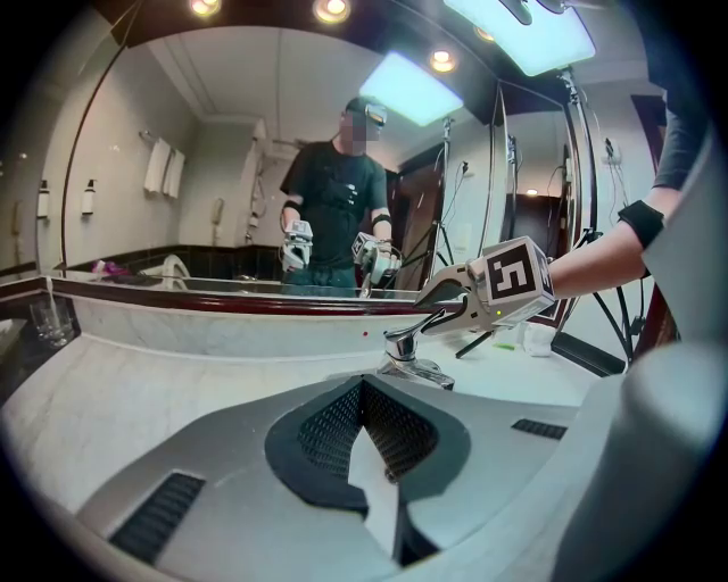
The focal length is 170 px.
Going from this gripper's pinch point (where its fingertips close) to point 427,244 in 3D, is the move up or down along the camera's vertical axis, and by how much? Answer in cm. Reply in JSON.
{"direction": "up", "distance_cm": 26.8}

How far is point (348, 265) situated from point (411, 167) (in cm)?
135.2

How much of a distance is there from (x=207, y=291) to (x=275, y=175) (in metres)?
1.994

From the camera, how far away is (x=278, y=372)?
0.280m

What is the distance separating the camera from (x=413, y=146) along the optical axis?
1312 millimetres

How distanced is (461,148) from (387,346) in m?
1.373

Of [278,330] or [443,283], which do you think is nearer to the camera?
[443,283]

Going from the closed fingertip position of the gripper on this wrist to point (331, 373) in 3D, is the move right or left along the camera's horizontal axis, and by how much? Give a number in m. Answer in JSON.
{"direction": "left", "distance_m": 0.064}

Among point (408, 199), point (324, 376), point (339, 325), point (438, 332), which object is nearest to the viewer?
point (438, 332)

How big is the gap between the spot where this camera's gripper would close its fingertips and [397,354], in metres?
0.184

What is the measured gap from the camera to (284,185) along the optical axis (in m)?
0.740

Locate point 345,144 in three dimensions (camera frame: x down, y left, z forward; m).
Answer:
(-0.719, 0.079, 0.706)

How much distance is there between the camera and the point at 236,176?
1162mm

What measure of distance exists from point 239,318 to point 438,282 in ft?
1.134

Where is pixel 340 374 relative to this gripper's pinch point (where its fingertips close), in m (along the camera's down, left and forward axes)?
(0.112, 0.047, 0.198)

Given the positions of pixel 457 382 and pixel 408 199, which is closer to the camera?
pixel 457 382

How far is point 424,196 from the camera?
148.2 cm

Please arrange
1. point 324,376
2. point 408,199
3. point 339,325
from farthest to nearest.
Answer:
point 408,199
point 339,325
point 324,376

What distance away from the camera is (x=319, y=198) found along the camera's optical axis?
75.5 centimetres

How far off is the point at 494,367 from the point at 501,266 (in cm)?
39.1

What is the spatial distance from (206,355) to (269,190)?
6.508ft

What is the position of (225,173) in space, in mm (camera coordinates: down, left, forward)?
(-1018, 1189, 1102)

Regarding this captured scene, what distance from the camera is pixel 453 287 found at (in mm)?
250

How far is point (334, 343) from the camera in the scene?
0.352 meters

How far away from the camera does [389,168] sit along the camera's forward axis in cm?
153.8

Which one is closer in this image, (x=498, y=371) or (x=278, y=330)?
(x=278, y=330)

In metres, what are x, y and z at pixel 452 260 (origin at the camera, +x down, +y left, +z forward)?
(-0.146, -0.477, 0.832)
